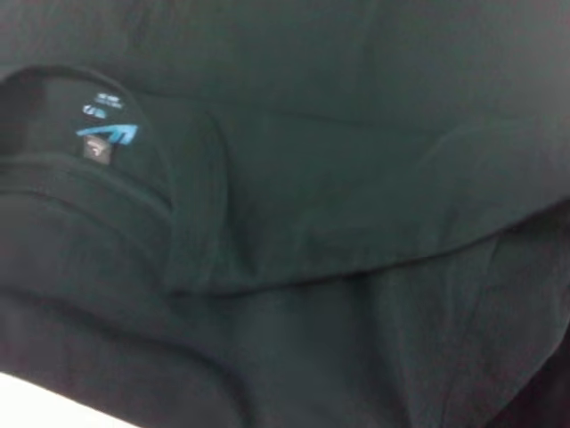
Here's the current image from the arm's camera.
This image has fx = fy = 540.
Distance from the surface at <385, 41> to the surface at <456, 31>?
3.4 centimetres
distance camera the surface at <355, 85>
27.1 centimetres
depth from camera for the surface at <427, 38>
26.7 centimetres
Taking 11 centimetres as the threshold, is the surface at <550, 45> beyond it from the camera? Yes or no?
yes
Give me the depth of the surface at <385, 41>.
27.5 centimetres
